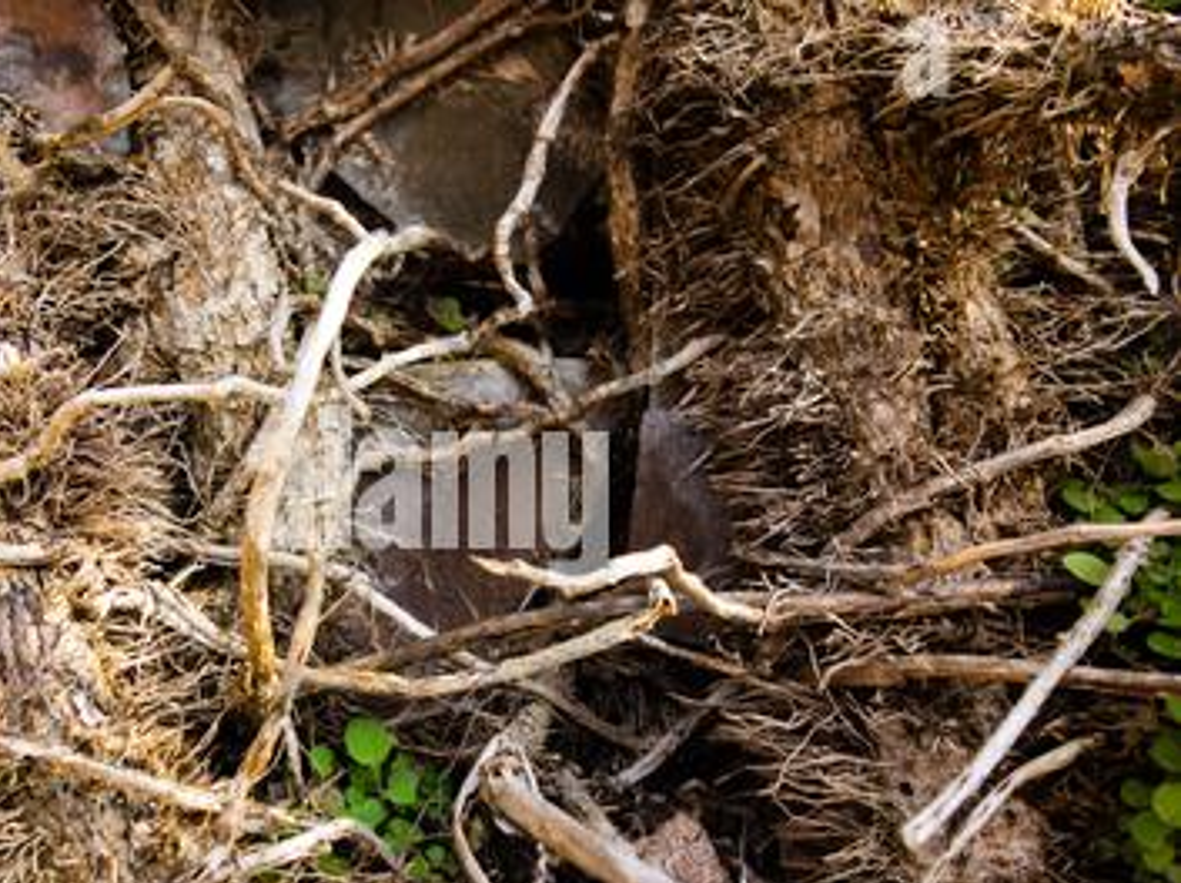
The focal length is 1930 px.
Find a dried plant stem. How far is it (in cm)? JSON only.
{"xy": [286, 443], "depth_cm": 62.0}
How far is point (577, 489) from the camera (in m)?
0.777
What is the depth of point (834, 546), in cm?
70.3
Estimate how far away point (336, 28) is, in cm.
83.4
